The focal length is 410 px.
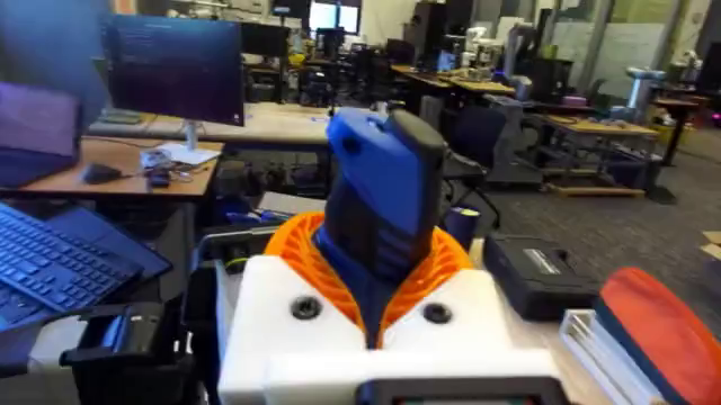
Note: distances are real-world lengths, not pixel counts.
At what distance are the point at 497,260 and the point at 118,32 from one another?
4.964ft

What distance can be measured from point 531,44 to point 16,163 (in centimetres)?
437.0

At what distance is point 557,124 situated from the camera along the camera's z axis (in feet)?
12.899

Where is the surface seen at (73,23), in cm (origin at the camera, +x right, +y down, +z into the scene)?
(-164.0, -97.7, 231.2)

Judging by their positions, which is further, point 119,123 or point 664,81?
point 664,81

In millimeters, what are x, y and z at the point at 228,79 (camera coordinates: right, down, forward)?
(-489, -418, 1468)

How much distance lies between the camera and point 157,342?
33.2 cm

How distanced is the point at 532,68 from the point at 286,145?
3.237 m

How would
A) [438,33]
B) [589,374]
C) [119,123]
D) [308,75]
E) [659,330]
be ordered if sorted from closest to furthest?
[659,330]
[589,374]
[119,123]
[308,75]
[438,33]

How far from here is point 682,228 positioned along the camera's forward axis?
369.4 cm

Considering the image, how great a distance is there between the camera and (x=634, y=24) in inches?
183.44

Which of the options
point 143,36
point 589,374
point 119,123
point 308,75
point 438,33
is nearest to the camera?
point 589,374

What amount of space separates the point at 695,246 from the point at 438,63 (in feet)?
9.953

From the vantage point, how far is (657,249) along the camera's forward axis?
3260 mm

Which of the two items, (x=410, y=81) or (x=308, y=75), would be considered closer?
(x=308, y=75)

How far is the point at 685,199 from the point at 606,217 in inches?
58.87

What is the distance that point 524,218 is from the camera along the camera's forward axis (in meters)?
3.526

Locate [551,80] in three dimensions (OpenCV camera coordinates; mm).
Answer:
(1877, -1173, 4156)

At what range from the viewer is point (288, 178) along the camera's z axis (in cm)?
294.0

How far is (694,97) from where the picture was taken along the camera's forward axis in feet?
15.157

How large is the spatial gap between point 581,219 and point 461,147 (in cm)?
147.1

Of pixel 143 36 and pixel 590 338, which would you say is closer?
pixel 590 338

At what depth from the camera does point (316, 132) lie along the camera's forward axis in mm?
2134
